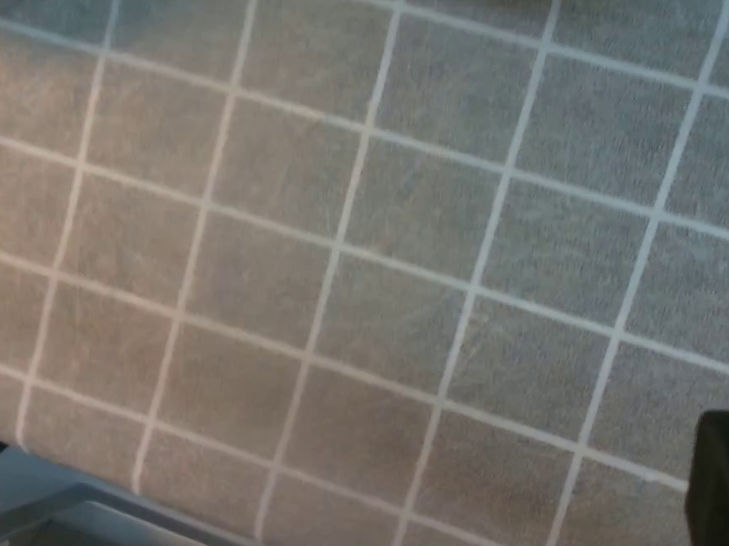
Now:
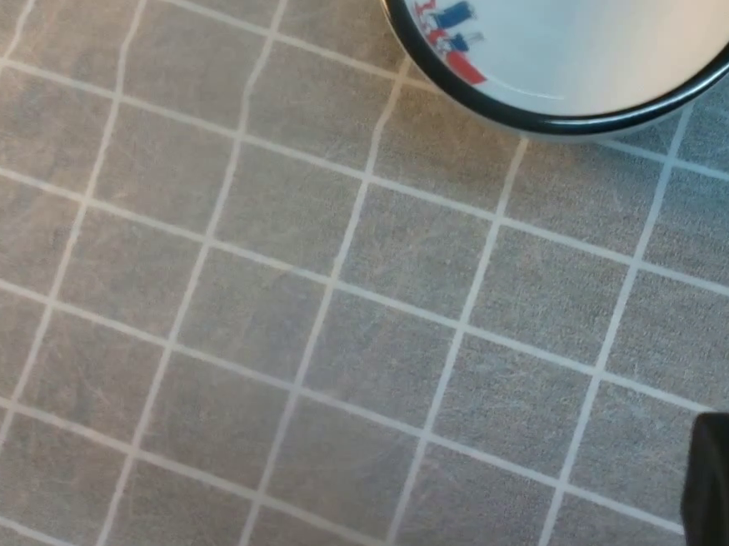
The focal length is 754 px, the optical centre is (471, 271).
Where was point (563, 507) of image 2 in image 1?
[619, 356]
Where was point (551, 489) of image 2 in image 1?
[605, 339]
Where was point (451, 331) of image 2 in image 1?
[496, 177]
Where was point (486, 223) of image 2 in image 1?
[531, 52]
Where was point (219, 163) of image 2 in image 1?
[237, 4]
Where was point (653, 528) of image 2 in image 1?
[715, 374]
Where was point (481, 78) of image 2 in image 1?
out of view
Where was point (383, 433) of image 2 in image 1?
[430, 286]
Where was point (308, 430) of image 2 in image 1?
[353, 286]
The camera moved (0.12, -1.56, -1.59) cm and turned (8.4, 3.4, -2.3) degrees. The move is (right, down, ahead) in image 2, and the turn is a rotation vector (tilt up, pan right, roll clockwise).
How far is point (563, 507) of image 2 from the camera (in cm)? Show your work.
Match in image 1: (619, 356)
Lens distortion: small
Without the rotation = (619, 356) rotated by (-8.4, -3.4, 2.3) degrees = (571, 474)
Shift in y = 474 - 507 = -33 px
Pixels from centre = 474 - 271 = 203 px
Depth = (focal length × move down - pixels from centre × move ahead) / shift = (754 × (-1.56) - 203 × (-1.59)) / (-33) = (-1176.24 - (-322.77)) / (-33) = -853.47 / (-33) = 25.9 cm
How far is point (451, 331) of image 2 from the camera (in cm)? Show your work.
Match in image 1: (496, 177)
Lens distortion: small
Without the rotation = (496, 177) rotated by (-8.4, -3.4, 2.3) degrees = (453, 288)
Shift in y = 288 - 331 = -43 px
Pixels from centre = 288 - 271 = 17 px
Depth = (focal length × move down - pixels from centre × move ahead) / shift = (754 × (-1.56) - 17 × (-1.59)) / (-43) = (-1176.24 - (-27.03)) / (-43) = -1149.21 / (-43) = 26.7 cm
